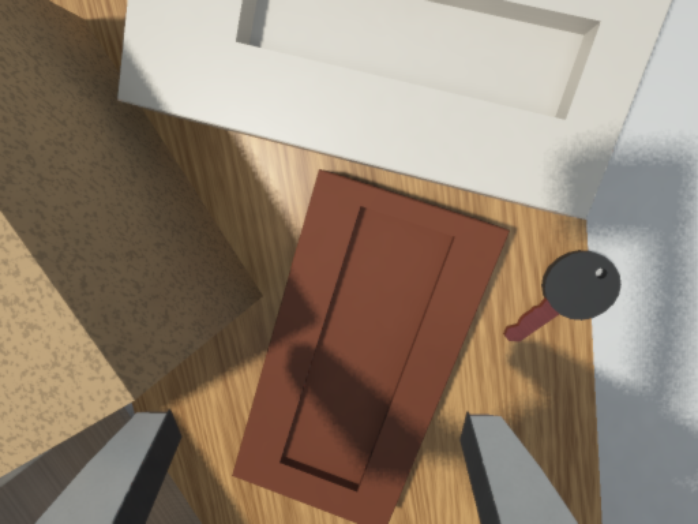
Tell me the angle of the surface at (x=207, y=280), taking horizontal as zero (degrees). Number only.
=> 90
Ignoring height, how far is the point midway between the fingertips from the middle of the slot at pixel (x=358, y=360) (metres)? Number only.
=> 0.007
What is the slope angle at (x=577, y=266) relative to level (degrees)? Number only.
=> 0
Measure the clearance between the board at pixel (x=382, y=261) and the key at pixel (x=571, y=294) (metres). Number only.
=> 0.018
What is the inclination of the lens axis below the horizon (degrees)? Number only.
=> 76
